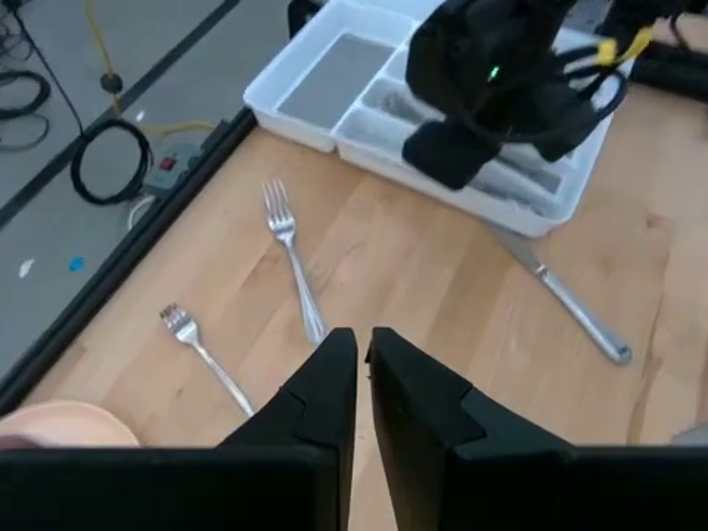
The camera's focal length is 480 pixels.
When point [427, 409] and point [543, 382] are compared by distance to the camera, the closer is point [427, 409].
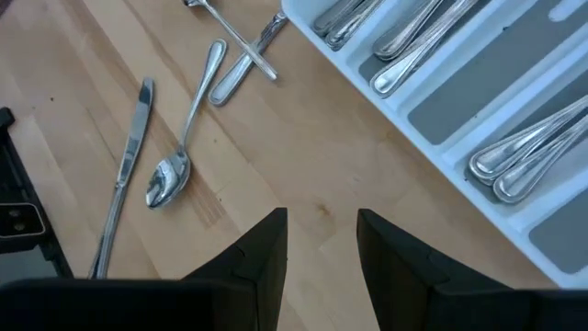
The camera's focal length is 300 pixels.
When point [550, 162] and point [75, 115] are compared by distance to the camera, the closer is point [550, 162].
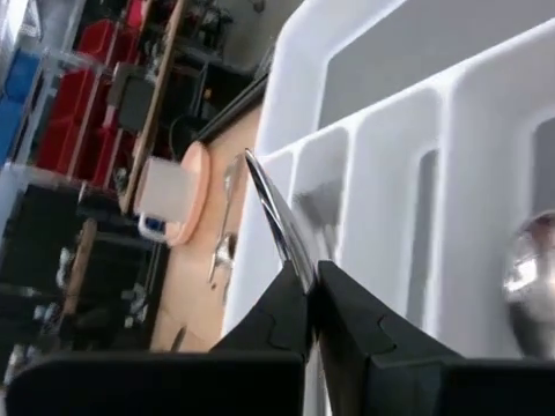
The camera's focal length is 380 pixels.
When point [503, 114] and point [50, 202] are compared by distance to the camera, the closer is point [503, 114].
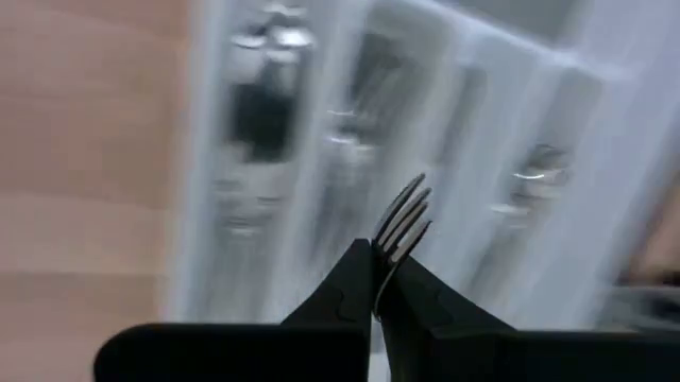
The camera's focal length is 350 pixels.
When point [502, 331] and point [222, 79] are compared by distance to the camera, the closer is point [502, 331].
